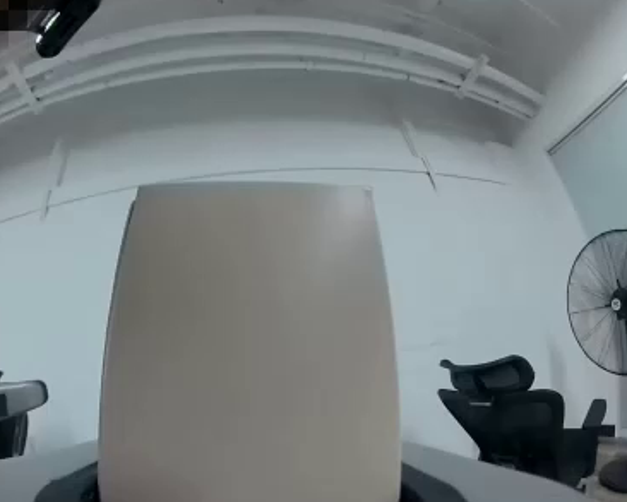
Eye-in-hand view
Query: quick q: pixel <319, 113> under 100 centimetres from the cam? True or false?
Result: false
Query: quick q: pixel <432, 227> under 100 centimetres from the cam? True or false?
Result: false
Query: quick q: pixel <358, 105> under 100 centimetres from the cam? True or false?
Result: false
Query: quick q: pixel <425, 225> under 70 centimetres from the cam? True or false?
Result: false
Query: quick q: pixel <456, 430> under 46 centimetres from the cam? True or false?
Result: false
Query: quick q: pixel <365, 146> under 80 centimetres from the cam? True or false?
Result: false
